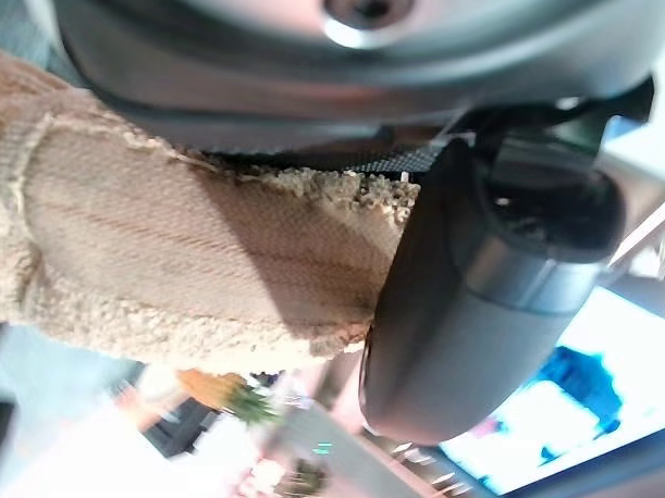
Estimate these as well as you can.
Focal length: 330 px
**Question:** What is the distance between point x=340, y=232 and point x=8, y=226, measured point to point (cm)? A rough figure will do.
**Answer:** I get 9 centimeters.

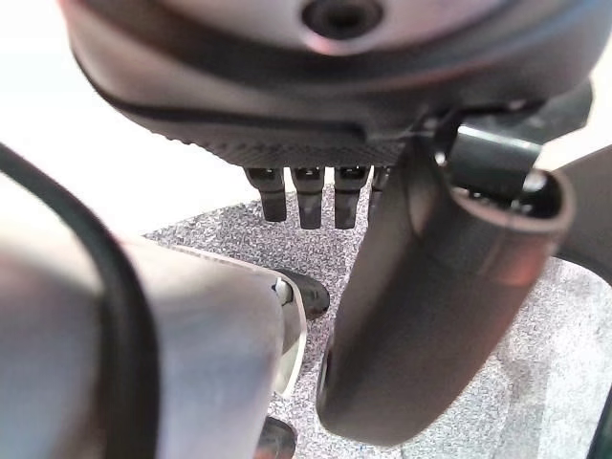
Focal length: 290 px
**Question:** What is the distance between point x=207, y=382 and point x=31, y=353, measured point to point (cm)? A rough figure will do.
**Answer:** I get 6 centimeters.

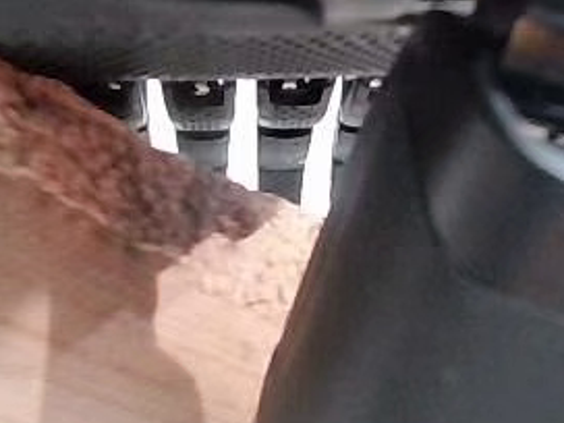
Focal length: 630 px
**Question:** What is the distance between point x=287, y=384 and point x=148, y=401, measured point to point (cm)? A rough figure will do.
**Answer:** I get 4 centimeters.

